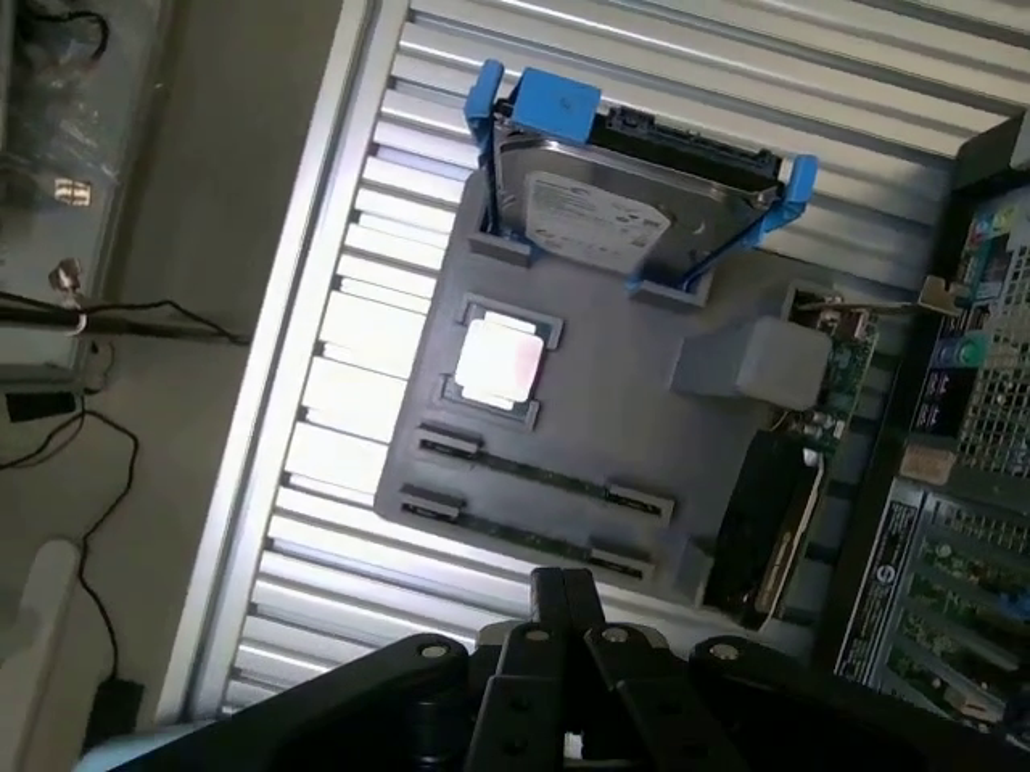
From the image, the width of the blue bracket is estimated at three centimetres.
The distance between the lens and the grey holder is thirty-six centimetres.
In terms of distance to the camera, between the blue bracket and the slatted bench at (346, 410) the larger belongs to the slatted bench.
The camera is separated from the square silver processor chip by thirty-five centimetres.
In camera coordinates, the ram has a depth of thirty-six centimetres.
